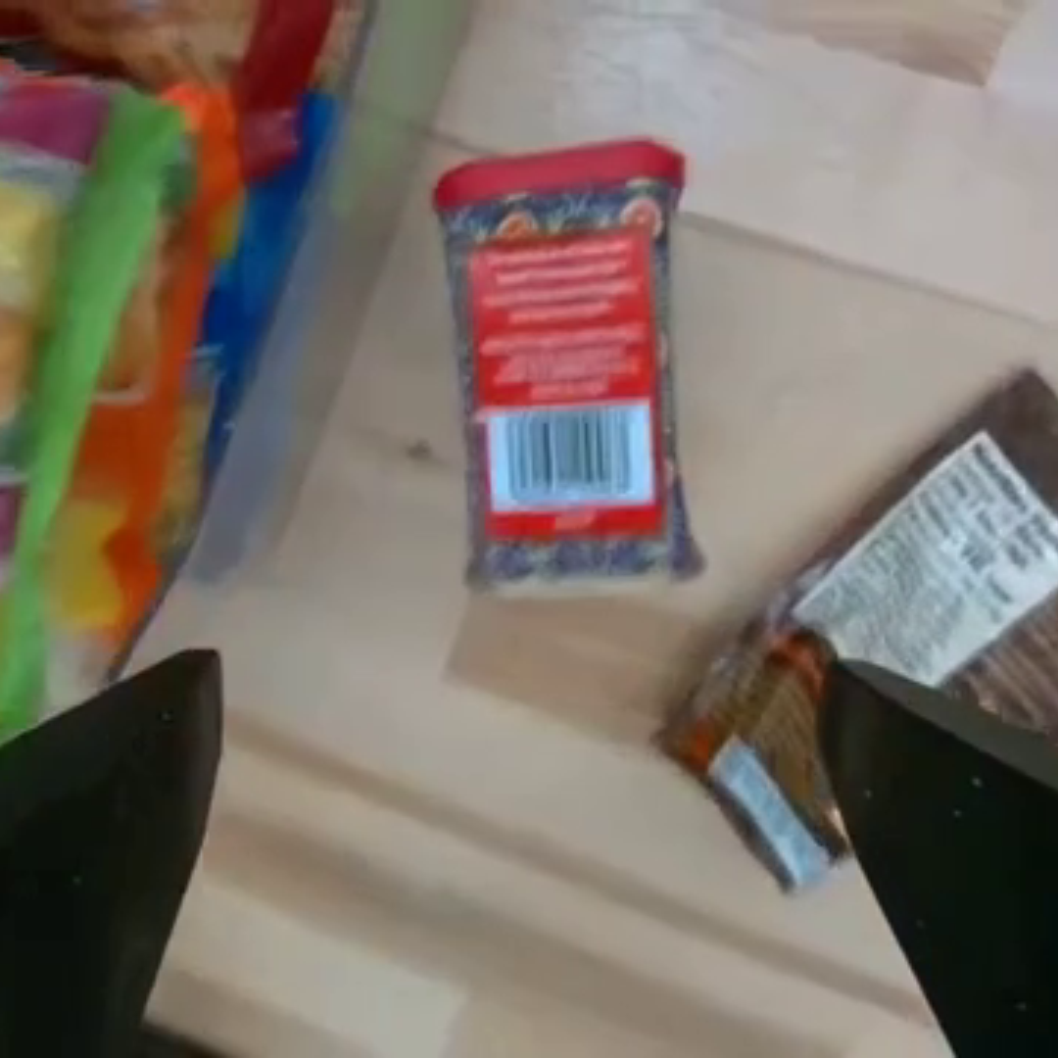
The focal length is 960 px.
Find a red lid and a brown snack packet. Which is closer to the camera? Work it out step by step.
Red lid: at (609, 163), depth ≈ 17.0 cm
Brown snack packet: at (1003, 583), depth ≈ 22.5 cm
Comparison: 17.0 < 22.5
Closer to the camera: red lid
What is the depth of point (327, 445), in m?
0.256
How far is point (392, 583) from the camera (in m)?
0.259
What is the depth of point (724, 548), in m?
0.243
